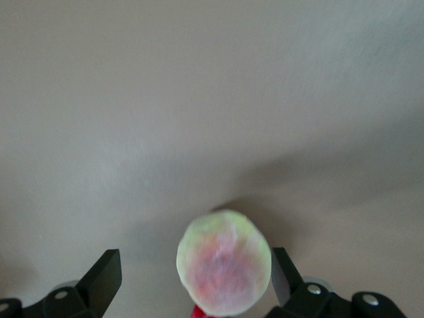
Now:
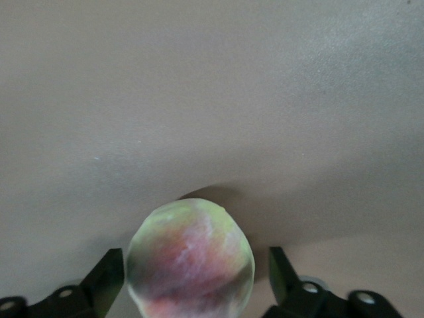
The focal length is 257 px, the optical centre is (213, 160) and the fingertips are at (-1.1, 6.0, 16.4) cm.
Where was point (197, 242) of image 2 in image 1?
[226, 244]
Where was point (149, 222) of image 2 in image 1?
[191, 231]
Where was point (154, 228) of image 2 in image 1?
[195, 235]
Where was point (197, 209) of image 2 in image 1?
[225, 219]
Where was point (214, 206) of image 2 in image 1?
[238, 215]
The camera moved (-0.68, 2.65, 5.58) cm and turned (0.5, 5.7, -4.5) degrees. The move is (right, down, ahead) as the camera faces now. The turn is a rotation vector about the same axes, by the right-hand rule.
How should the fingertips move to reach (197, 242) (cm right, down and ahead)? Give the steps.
In image 1: (226, 244)
Lens distortion: small, but the point shifts too little to triangulate reliably
Depth by eye: about 13.5 cm
Right of the camera = (x - centre x) * depth / focal length = (197 - 213) * 13.5 / 257 = -0.8 cm
Down from the camera = (y - centre y) * depth / focal length = (242 - 160) * 13.5 / 257 = 4.3 cm
From the fingertips = (right, down, depth) - fingertips = (-0.8, 4.3, 13.5) - (-1.1, 6.0, 16.4) = (0.3, -1.7, -2.9) cm
Between the fingers? no
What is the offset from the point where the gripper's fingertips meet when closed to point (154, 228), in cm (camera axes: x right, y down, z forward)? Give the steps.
In image 1: (195, 235)
Lens distortion: small
With the camera's turn undone = (195, 235) rotated by (-0.5, -5.7, 4.5) degrees = (163, 236)
Parallax in x = 163 - 154 = 9 px, too small to triangulate
Depth by eye: about 14.5 cm
Right of the camera = (x - centre x) * depth / focal length = (154 - 213) * 14.5 / 257 = -3.3 cm
Down from the camera = (y - centre y) * depth / focal length = (228 - 160) * 14.5 / 257 = 3.8 cm
From the fingertips = (right, down, depth) - fingertips = (-3.3, 3.8, 14.5) - (-1.1, 6.0, 16.4) = (-2.2, -2.2, -1.9) cm
Between the fingers? no
